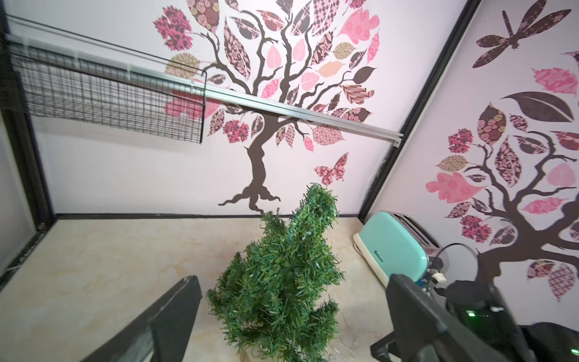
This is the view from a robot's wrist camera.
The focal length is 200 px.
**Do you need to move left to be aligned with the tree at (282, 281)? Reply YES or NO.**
YES

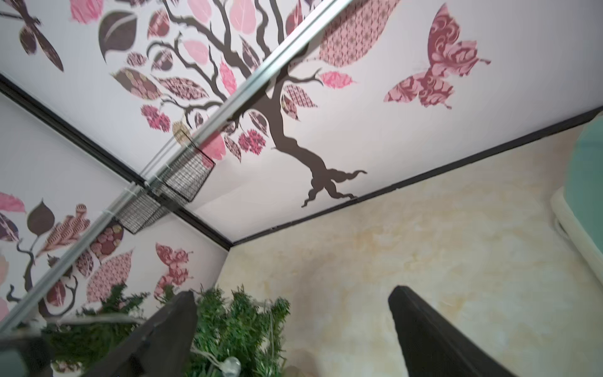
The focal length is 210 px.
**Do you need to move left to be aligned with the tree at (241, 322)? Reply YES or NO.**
YES

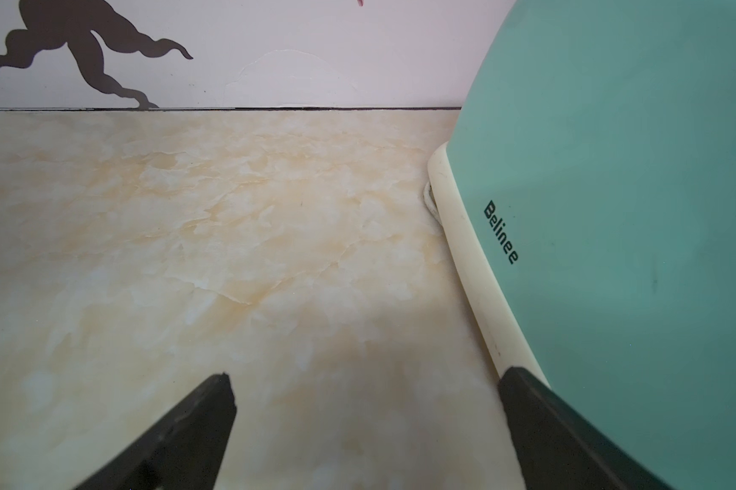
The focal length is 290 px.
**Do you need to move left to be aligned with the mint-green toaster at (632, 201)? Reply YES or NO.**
NO

